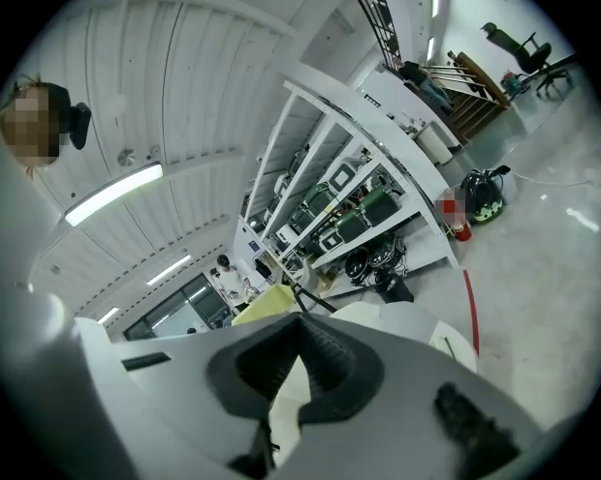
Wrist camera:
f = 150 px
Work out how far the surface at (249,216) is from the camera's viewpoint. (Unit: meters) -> Approximately 2.32 m.
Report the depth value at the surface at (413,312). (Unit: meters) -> Approximately 0.48 m.
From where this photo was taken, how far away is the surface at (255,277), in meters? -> Approximately 4.88 m.
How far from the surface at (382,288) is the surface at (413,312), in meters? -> Approximately 0.58 m.
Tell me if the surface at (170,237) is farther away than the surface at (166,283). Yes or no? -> No.
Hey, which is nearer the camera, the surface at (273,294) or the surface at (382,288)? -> The surface at (382,288).
